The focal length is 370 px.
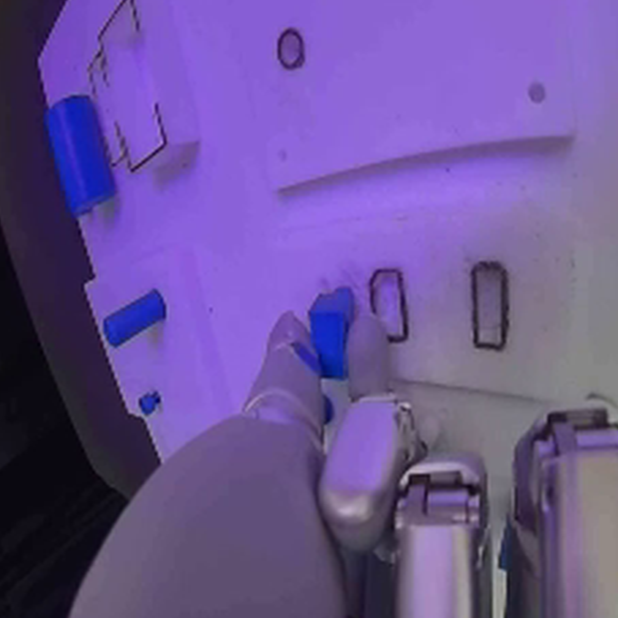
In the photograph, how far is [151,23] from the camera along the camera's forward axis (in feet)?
0.51

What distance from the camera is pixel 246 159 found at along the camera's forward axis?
166 mm

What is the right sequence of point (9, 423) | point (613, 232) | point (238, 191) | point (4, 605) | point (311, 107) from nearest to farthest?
point (613, 232) < point (311, 107) < point (238, 191) < point (4, 605) < point (9, 423)

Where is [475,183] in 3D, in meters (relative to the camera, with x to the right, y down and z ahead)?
(0.053, -0.035, 0.115)

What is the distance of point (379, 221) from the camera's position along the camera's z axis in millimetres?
133

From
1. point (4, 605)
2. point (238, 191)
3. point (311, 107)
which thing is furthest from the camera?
point (4, 605)

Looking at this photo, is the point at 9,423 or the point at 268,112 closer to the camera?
the point at 268,112

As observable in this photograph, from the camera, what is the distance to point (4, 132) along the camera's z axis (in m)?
0.35

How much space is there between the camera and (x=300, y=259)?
16.0cm

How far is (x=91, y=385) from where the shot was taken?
41.4 centimetres

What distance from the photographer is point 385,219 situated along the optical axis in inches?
5.20

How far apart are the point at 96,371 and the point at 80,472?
36.04 inches

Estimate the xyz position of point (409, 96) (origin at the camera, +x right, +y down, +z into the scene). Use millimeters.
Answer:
(31, -55, 112)

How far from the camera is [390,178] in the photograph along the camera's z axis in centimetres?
13.2

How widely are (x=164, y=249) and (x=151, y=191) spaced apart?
0.098 ft

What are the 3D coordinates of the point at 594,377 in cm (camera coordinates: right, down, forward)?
(9.8, 1.3, 10.5)

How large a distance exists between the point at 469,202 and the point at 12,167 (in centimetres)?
50.5

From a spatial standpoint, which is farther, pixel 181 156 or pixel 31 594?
pixel 31 594

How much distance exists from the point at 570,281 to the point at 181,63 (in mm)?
180

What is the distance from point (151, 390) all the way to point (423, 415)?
210 millimetres

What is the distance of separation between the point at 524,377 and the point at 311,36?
0.395ft

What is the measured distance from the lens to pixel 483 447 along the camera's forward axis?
0.450 ft

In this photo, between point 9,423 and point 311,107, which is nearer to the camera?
point 311,107
